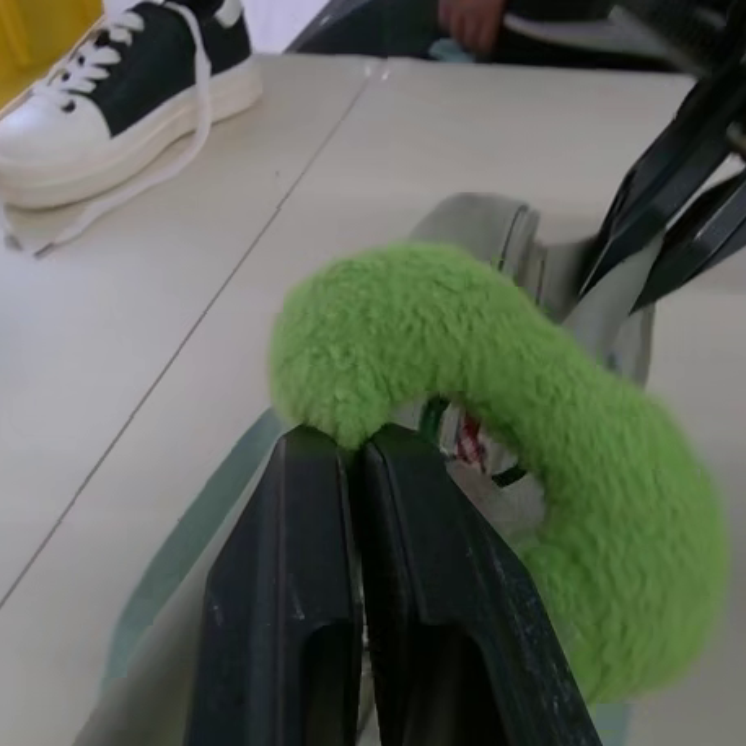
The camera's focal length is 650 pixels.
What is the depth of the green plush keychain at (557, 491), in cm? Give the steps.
Physical size ≈ 7.4 cm
Edges: (320, 270), (708, 631)
Apparent size = sqrt((708 - 320)^2 + (631 - 270)^2) = 530 px
Distance = focal length * physical size / apparent size = 650 * 7.4 / 530 = 9.1 cm
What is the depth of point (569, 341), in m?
0.10
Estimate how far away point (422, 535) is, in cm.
6.9
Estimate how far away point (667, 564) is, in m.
0.09
